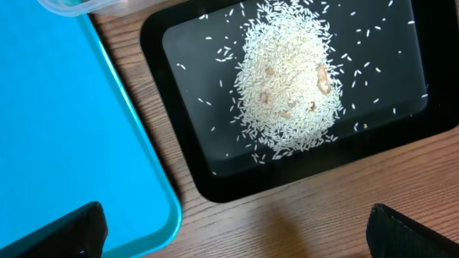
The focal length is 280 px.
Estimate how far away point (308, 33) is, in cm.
27.0
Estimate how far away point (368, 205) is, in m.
0.315
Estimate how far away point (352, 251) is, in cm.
32.7
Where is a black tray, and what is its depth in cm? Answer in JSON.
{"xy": [420, 88], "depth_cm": 28.9}
